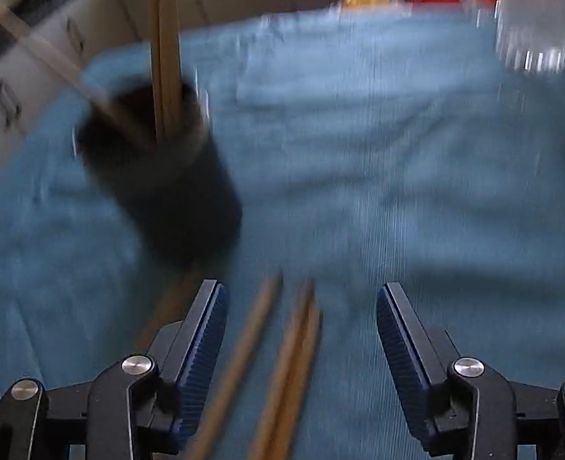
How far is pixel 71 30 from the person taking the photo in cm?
114.6

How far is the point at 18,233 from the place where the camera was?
329mm

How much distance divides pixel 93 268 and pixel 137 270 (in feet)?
0.145

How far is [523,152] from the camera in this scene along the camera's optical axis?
9.63 inches

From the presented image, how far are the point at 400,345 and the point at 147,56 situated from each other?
55.2cm

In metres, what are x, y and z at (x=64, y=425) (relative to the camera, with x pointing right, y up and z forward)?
(-0.046, -0.042, 0.066)

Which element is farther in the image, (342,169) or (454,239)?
(342,169)

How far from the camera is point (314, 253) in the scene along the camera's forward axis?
0.791 ft

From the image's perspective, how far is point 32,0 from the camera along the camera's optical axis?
130.3 centimetres

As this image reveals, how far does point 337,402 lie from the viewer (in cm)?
18.3

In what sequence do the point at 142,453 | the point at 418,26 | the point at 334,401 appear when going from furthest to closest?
the point at 418,26, the point at 334,401, the point at 142,453

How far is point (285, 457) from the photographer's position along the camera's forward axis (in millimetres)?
169

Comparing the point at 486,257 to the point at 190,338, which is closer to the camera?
the point at 190,338

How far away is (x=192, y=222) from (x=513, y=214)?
20.0cm

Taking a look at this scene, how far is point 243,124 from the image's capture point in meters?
0.341

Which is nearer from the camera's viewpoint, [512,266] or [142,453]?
[142,453]

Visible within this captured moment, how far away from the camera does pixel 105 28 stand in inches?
51.66

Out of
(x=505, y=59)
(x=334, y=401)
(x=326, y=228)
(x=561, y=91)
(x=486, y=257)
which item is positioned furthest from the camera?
(x=505, y=59)

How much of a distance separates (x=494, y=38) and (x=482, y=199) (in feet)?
0.783

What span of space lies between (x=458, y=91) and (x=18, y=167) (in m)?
0.504

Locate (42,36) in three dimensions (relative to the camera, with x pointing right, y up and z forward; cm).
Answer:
(-82.5, 62.4, 102.4)

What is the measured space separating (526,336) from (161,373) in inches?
7.13

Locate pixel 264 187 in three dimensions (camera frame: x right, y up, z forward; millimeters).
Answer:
(-13, 31, 286)
